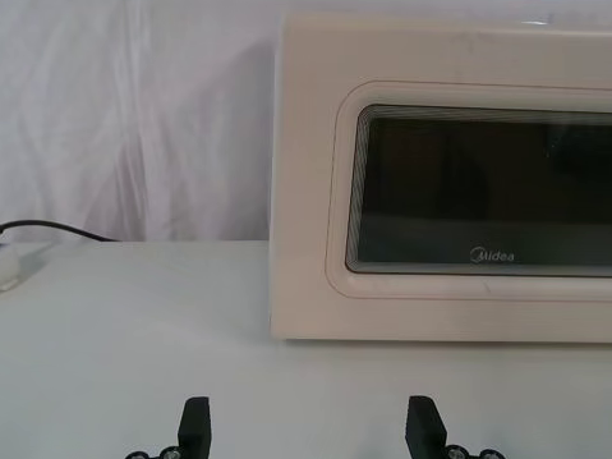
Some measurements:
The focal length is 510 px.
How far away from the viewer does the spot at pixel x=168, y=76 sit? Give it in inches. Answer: 24.1 inches
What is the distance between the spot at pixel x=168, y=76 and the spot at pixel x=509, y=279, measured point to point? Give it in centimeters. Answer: 45.0 centimeters
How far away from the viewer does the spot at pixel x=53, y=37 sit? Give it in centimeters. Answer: 58.0 centimeters
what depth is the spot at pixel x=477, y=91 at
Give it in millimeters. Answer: 338 millimeters
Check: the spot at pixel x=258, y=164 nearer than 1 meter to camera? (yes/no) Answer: yes
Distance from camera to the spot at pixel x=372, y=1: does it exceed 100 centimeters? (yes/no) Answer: no
